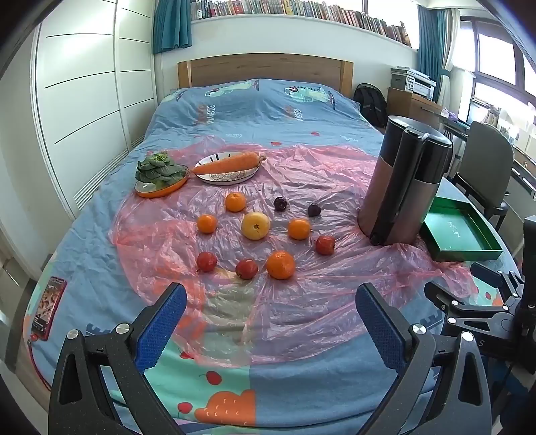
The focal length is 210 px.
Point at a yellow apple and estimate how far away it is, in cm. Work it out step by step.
Pixel: (255, 224)
Opposite edges: (241, 226), (269, 226)
Size in the image = 269 − 241 = 28 px
Physical size ≈ 5.0 cm
Depth = focal length × physical size ÷ size in the image = 210 × 5.0 ÷ 28 = 37.5 cm
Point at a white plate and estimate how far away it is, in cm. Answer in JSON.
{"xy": [227, 178], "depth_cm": 53.4}
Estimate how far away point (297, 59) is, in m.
1.32
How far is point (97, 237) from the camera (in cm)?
36.8
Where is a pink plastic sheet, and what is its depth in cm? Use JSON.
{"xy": [235, 322], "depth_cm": 25.4}
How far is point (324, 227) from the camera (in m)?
0.39
